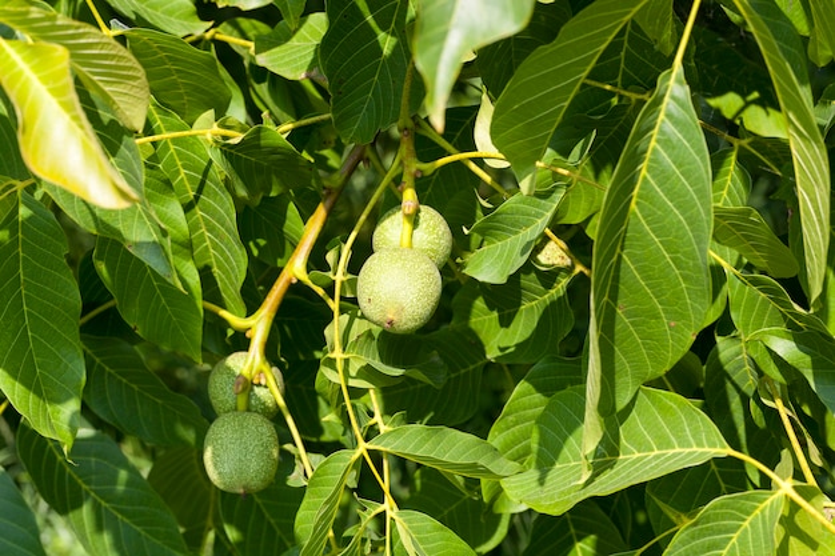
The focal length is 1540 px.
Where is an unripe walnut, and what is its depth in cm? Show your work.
Pixel: (399, 290)
Edges: (392, 331), (404, 248)
Size in pixels = √((404 - 392)² + (331 - 248)²) = 84 px
Actual size ≈ 4.1 cm
Distance = focal length · actual size / size in pixels = 1540 · 4.1 / 84 = 75.2 cm
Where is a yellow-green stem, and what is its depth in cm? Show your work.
Pixel: (790, 431)
Edges: (767, 378), (811, 483)
Size in pixels = √((811 - 767)² + (483 - 378)²) = 114 px
Actual size ≈ 5.7 cm
Distance = focal length · actual size / size in pixels = 1540 · 5.7 / 114 = 77.0 cm
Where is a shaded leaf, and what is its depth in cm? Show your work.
Pixel: (648, 254)
Edges: (590, 448), (680, 72)
Size in pixels = √((680 - 590)² + (448 - 72)²) = 387 px
Actual size ≈ 16.8 cm
Distance = focal length · actual size / size in pixels = 1540 · 16.8 / 387 = 66.9 cm
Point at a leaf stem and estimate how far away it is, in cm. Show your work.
Pixel: (188, 135)
Edges: (136, 139), (240, 132)
Size in pixels = √((240 - 136)² + (139 - 132)²) = 104 px
Actual size ≈ 5.6 cm
Distance = focal length · actual size / size in pixels = 1540 · 5.6 / 104 = 82.9 cm
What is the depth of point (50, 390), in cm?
77.9
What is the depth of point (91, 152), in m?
0.571
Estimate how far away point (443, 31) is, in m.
0.555
